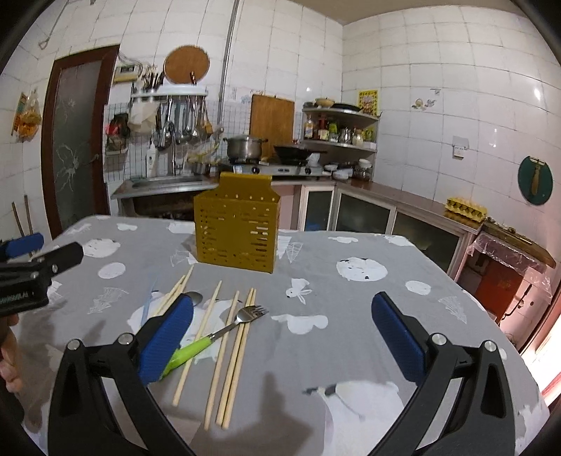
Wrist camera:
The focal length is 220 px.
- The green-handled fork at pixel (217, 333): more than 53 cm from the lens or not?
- No.
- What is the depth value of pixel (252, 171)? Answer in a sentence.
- The camera sees pixel (252, 171) at a depth of 130.8 cm.
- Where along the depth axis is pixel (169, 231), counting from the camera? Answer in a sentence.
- The range from the camera to pixel (169, 231) is 50.6 cm.
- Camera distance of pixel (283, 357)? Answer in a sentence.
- The depth of pixel (283, 357) is 22.2 cm.
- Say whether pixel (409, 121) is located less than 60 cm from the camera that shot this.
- No.
